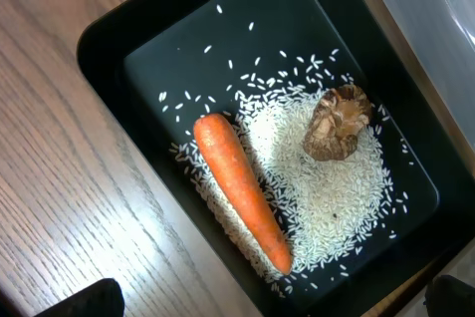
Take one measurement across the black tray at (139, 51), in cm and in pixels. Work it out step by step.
Physical span ≈ 19.4 cm
Opposite edges: (180, 204), (391, 50)
Span in the image = √((391 - 180)² + (204 - 50)²) = 261 px
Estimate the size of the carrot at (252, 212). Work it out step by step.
Physical span ≈ 13.3 cm
Opposite edges: (205, 117), (282, 272)
Span in the image = √((282 - 205)² + (272 - 117)²) = 173 px
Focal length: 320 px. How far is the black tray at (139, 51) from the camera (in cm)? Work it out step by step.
Distance = focal length · physical span / span in the image = 320 · 19.4 / 261 = 23.8 cm
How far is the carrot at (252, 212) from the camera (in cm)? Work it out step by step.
Distance = focal length · physical span / span in the image = 320 · 13.3 / 173 = 24.6 cm
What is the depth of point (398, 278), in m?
0.248
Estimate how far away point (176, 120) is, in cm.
25.1
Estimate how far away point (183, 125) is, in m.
0.252
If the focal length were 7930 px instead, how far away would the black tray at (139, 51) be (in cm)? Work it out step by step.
Distance = focal length · physical span / span in the image = 7930 · 19.4 / 261 = 589.4 cm
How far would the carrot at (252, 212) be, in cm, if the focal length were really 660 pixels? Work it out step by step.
Distance = focal length · physical span / span in the image = 660 · 13.3 / 173 = 50.7 cm
